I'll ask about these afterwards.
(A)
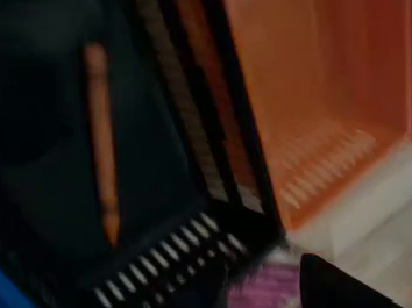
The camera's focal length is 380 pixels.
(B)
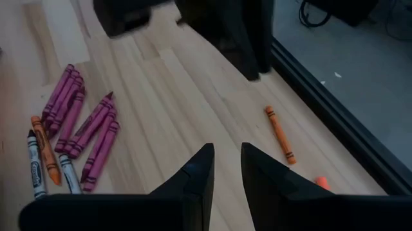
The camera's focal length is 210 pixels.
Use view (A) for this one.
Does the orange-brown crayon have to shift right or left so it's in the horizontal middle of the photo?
Right
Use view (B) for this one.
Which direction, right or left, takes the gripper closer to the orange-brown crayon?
Right
